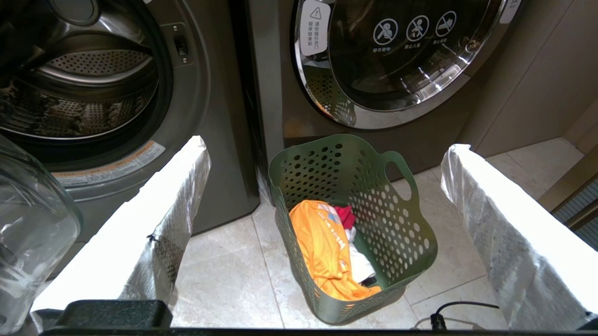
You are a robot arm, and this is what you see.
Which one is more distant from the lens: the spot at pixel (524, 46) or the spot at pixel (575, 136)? The spot at pixel (575, 136)
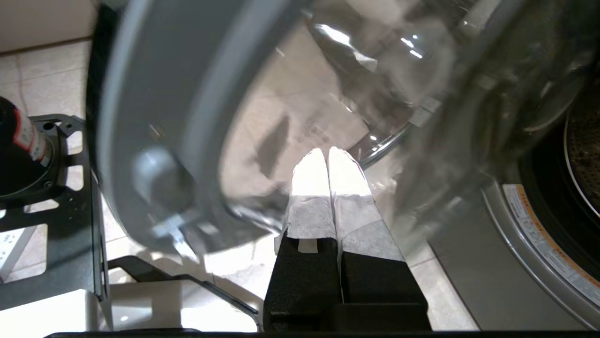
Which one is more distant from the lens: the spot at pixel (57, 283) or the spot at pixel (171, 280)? The spot at pixel (171, 280)
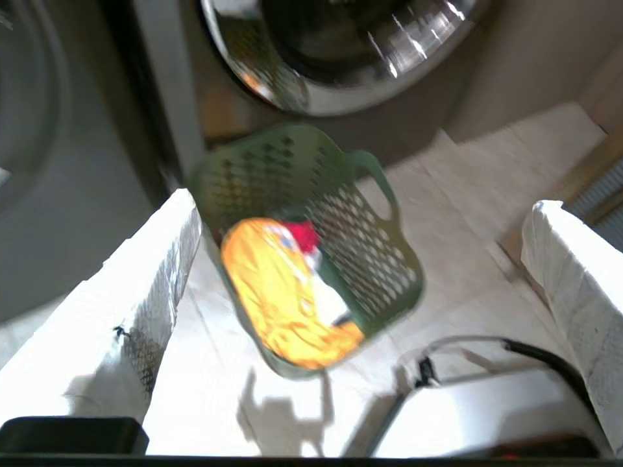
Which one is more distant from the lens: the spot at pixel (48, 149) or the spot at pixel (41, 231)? The spot at pixel (41, 231)
